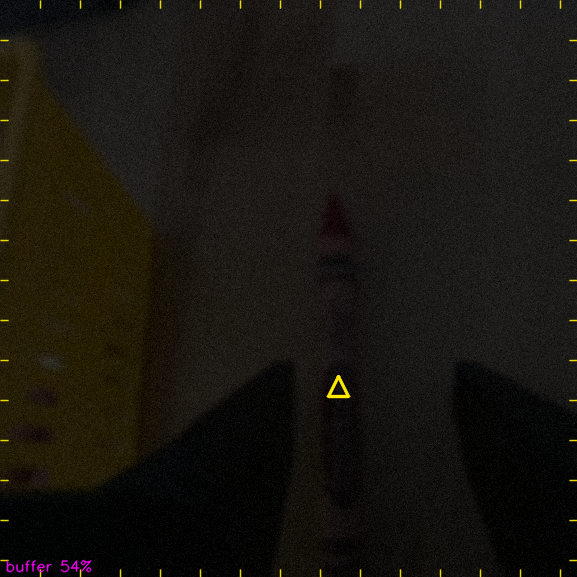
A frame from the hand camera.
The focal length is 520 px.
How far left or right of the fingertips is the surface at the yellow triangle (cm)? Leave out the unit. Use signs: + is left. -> 0.8
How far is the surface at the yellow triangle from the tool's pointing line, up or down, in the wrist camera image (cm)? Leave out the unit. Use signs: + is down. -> 0.2
